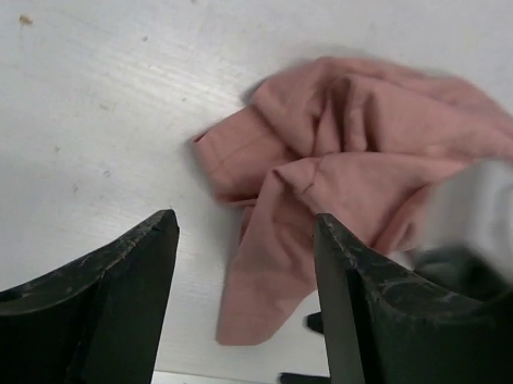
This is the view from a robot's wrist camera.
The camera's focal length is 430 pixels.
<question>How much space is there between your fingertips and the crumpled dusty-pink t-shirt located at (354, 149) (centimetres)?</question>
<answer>18.2</answer>
